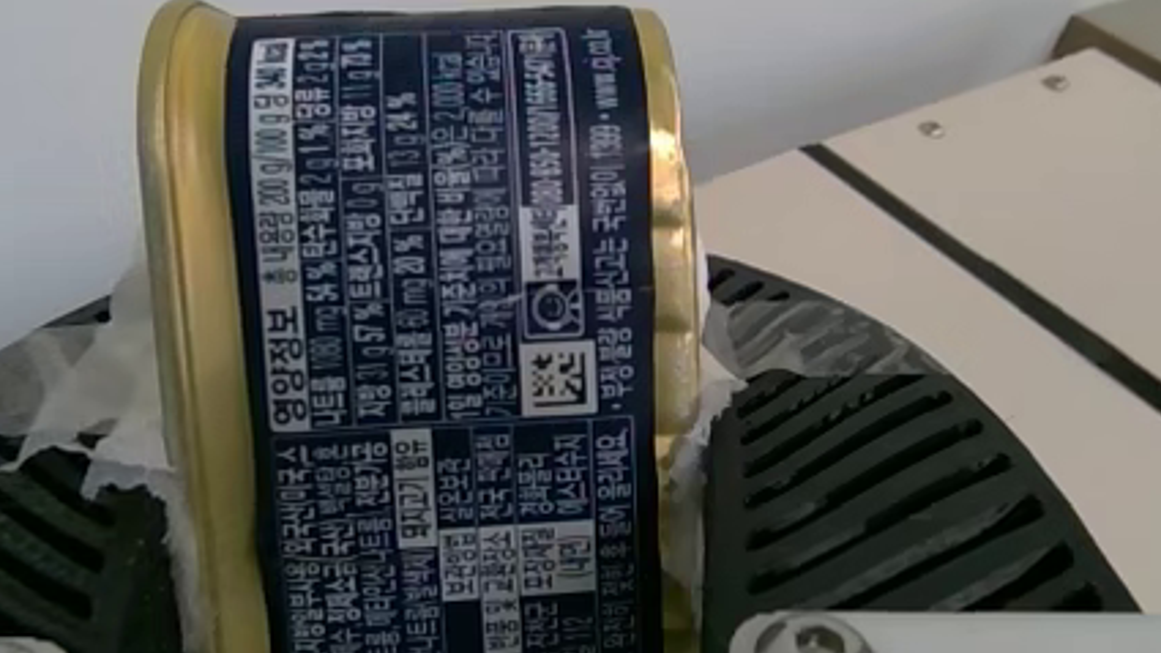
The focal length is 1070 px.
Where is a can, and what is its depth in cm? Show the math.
Position in the image: (454, 452)
Endpoints: (174, 463), (691, 415)
Size in pixels = √((691 - 174)² + (463 - 415)²) = 519 px
Physical size ≈ 4.6 cm
Depth = focal length · physical size / size in pixels = 1070 · 4.6 / 519 = 9.5 cm
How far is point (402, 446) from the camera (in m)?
0.10
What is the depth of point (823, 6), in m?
0.57
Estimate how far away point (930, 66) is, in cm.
66.7
